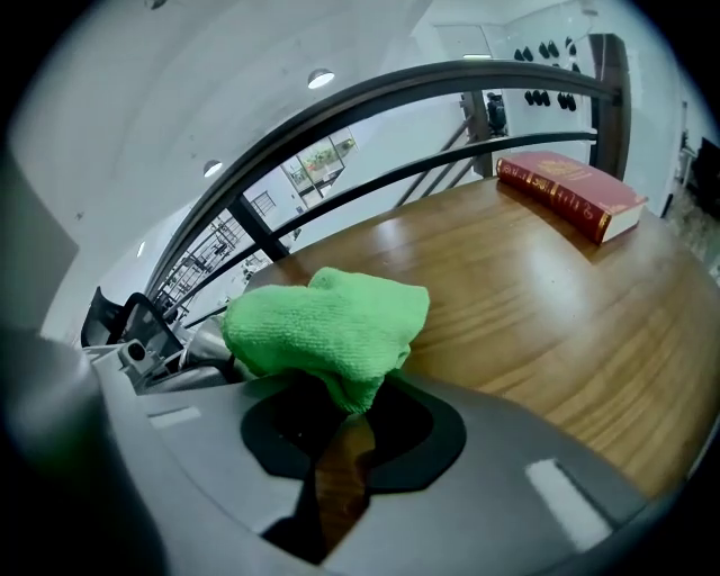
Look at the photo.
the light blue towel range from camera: no light blue towel in view
straight-line distance the spot at (347, 299) to the cloth seen at (326, 326): 1.8 cm
point-to-point distance the spot at (331, 367)–the spot at (361, 261): 23.1 cm
